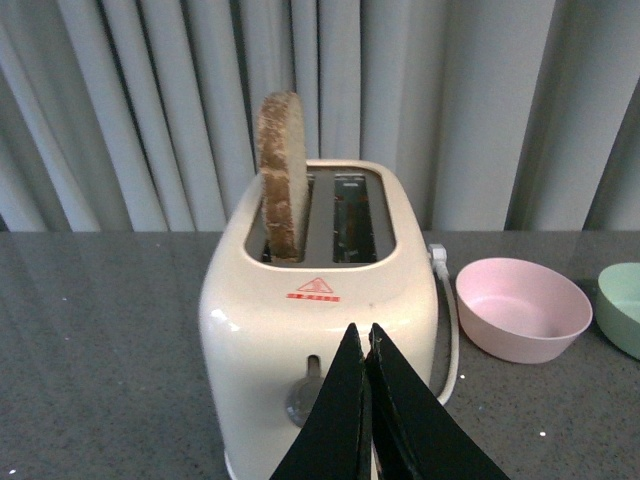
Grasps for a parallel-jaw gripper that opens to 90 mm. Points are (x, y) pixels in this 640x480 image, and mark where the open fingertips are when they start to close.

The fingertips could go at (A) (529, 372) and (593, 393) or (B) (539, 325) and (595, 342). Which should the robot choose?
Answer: B

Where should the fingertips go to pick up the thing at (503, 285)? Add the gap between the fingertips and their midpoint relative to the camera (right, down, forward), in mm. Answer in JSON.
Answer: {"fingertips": [[533, 323], [610, 348]], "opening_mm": 62, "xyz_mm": [228, 81, 359]}

